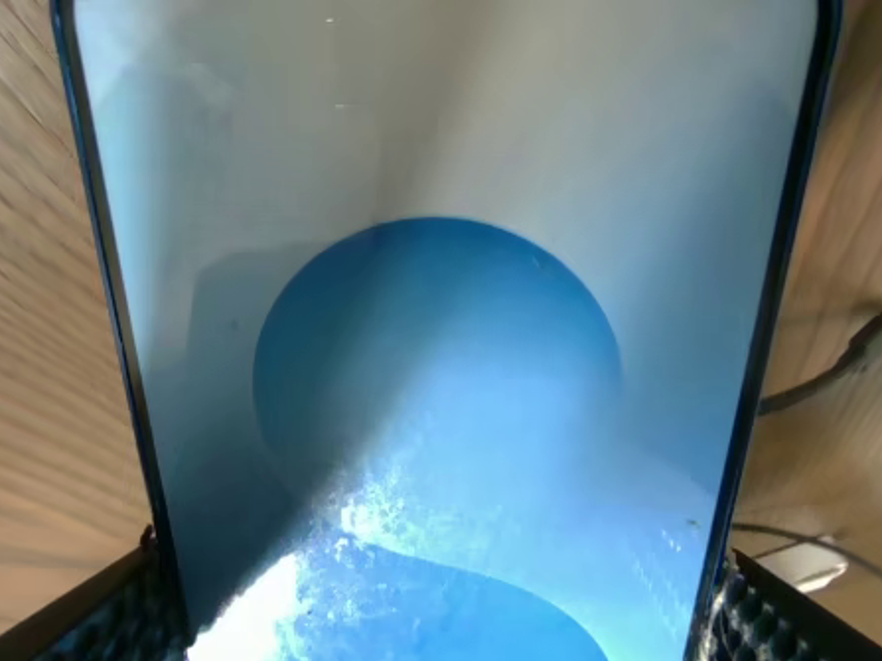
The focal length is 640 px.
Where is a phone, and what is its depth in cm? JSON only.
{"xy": [444, 200], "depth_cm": 6.5}
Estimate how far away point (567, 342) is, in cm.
7.1
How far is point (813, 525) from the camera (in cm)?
48.0
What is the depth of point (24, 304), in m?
0.121
